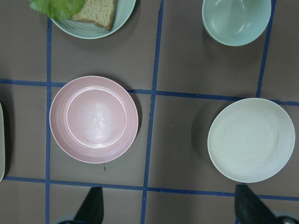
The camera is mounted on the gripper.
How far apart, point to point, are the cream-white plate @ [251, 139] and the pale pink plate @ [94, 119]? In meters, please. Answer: About 0.375m.
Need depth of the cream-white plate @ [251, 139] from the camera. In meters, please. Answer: 0.513m, roughly.
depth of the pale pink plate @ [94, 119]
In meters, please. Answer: It's about 0.508m away.
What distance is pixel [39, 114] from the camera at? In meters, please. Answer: Approximately 0.510m.
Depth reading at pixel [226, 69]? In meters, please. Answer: It's roughly 0.496m from the lens.
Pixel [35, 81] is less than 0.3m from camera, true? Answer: No.
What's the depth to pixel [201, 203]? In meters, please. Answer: Its depth is about 0.545m.
